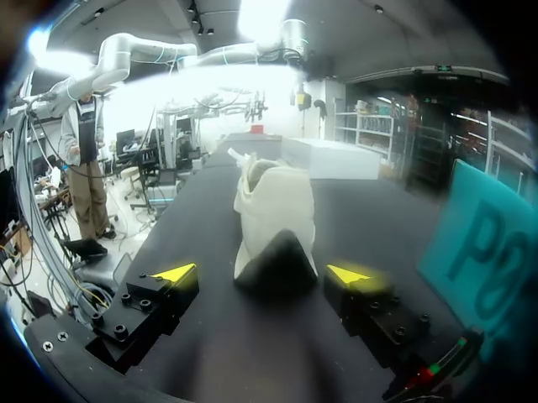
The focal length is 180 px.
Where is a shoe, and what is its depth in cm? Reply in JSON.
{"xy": [273, 201], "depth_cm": 14.0}
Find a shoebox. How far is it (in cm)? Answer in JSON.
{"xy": [328, 159], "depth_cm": 50.8}
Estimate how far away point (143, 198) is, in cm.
223.1
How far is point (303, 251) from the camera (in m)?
0.147
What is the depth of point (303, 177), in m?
0.138
